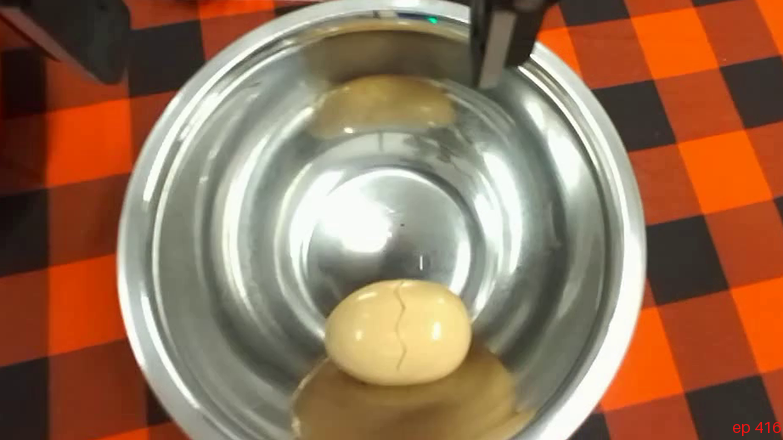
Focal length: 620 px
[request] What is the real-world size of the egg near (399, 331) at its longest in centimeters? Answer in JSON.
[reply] {"result_cm": 6.4}
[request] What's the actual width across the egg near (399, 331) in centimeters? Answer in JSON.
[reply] {"result_cm": 4.4}
